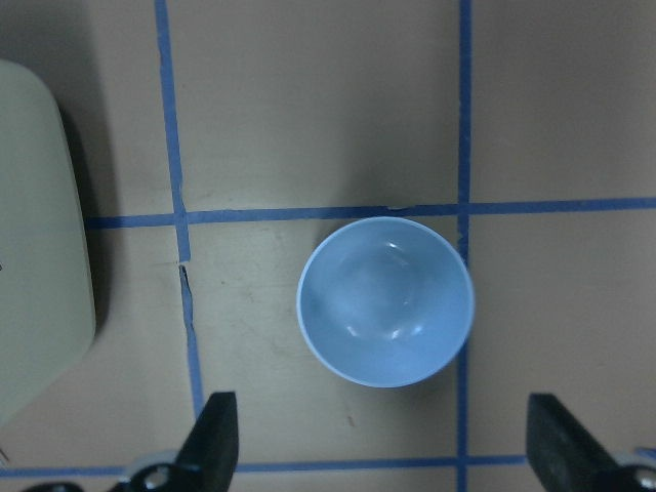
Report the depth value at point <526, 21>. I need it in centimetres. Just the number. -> 37.7
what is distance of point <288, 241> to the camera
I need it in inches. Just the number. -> 16.3
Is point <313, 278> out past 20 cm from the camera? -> Yes
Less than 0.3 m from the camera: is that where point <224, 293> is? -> No
